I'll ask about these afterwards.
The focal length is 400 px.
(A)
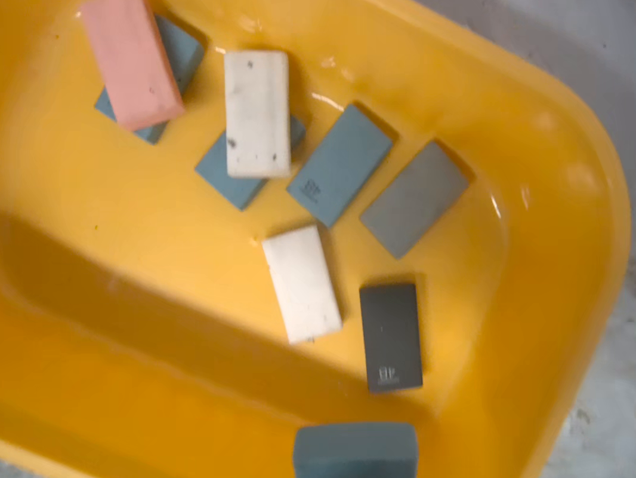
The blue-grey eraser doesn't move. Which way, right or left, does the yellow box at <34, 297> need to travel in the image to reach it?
Right
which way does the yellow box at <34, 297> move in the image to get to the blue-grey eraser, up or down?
Up
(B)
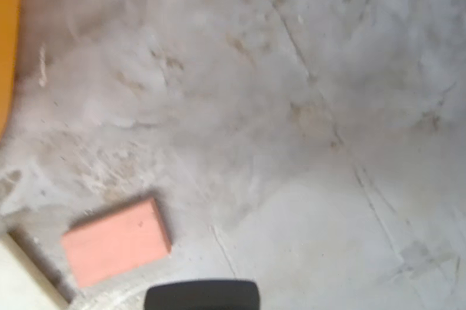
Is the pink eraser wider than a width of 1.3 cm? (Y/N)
Y
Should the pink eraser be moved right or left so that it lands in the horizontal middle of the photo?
Right
